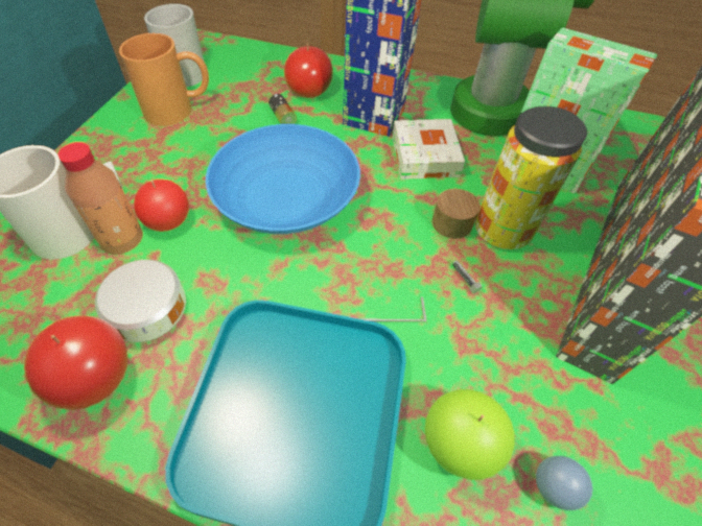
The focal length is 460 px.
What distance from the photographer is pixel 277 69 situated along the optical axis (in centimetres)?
76.2

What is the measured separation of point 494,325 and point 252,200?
31.9cm

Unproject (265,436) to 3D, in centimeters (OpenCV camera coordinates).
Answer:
(-7.7, 15.5, 40.4)

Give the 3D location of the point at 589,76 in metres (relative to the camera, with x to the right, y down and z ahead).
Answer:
(0.248, -0.196, 0.507)

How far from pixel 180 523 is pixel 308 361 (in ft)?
2.989

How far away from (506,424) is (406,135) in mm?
394

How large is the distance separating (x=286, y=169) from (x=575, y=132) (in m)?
0.336

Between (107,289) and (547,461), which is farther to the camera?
(107,289)

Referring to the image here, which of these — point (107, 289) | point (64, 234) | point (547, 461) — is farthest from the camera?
point (64, 234)

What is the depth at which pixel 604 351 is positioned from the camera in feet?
1.407

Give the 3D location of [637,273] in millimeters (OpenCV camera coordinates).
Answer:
(207, 8, 354)

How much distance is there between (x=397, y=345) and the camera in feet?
1.495

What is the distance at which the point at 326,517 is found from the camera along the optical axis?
37.0cm

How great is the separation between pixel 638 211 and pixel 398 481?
0.320 metres

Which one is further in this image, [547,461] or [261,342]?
[261,342]

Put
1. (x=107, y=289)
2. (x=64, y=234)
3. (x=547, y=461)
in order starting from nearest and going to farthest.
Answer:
1. (x=547, y=461)
2. (x=107, y=289)
3. (x=64, y=234)

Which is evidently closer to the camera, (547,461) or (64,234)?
(547,461)

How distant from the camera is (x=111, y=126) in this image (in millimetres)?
658

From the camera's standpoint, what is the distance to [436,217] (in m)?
0.551

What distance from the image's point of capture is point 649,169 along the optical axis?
1.589 ft

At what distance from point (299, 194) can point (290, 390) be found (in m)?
0.259

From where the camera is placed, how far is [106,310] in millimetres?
435

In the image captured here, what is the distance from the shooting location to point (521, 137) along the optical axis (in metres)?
0.443
